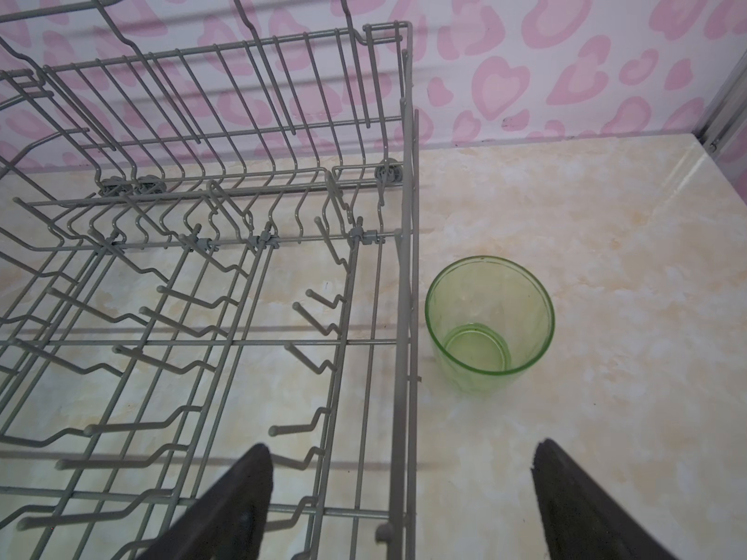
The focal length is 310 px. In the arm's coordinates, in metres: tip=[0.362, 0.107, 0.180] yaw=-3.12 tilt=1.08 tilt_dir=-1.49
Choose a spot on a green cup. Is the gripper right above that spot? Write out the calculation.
Green cup: pixel (490, 356)
Spot straight below the gripper: (397, 462)
Gap right in the picture ~ 0.067 m
Gap up in the picture ~ 0.096 m
Picture right, in the arm's axes = (cos(yaw), sin(yaw)) = (cos(-3.12), sin(-3.12)) = (-1.000, -0.022)
Picture up, in the arm's axes = (-sin(yaw), cos(yaw)) = (0.022, -1.000)
Move = gap right * picture right + gap up * picture up = 0.067 * (-1.000, -0.022) + 0.096 * (0.022, -1.000) = (-0.065, -0.097) m
Target = tip + move = (0.362, 0.107) + (-0.065, -0.097) = (0.297, 0.010) m
Distance to move = sqrt((-0.065)**2 + (-0.097)**2) = 0.117 m
Lined up (within 0.02 m)? 0.117 >= 0.02, so no
